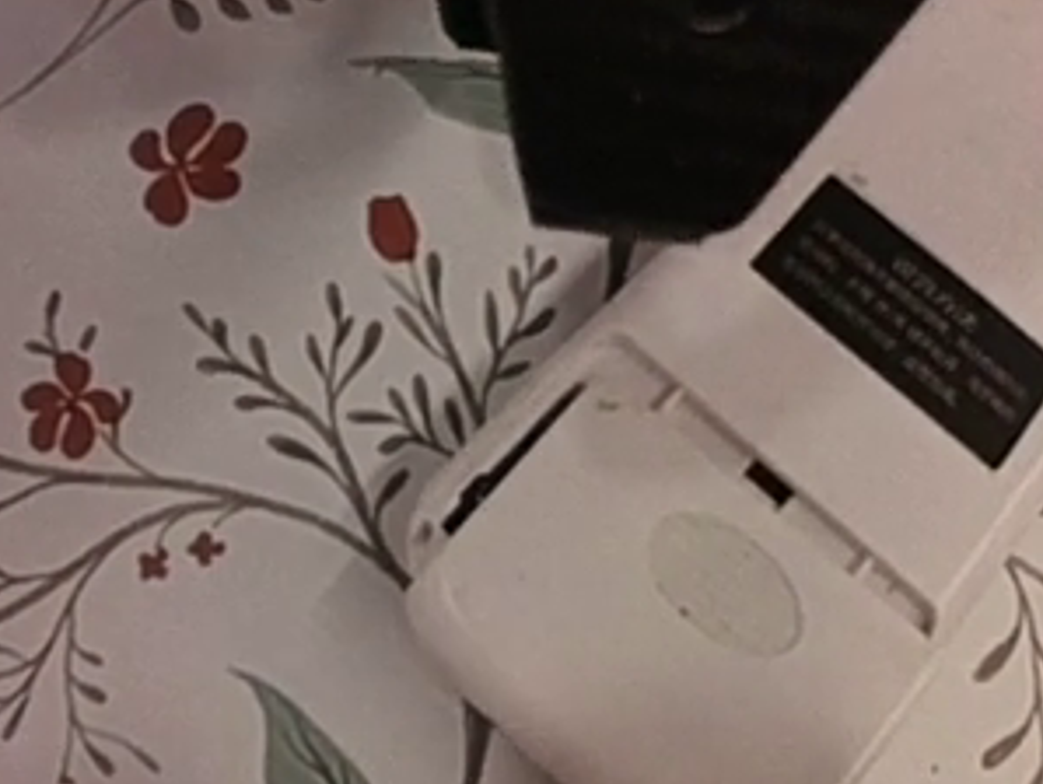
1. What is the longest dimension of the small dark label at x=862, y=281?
3.6 centimetres.
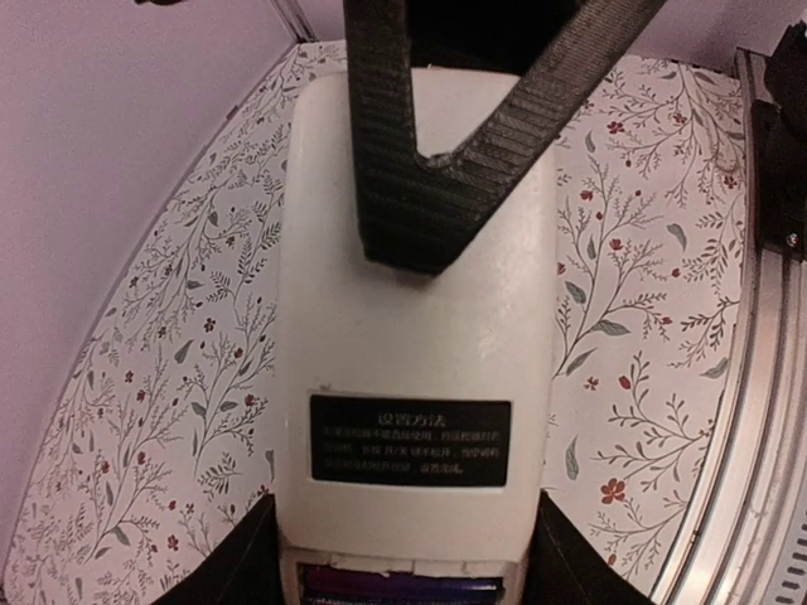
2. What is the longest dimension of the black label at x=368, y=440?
3.6 centimetres.
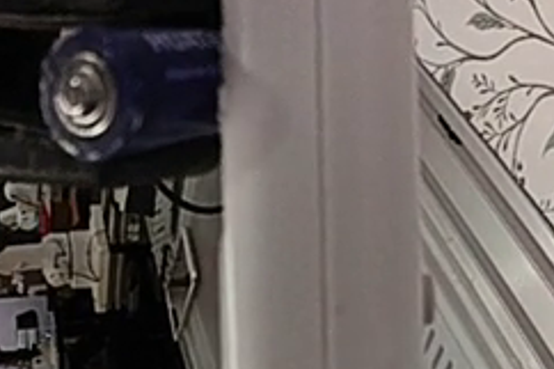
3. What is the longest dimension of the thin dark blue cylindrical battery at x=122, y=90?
1.5 centimetres.
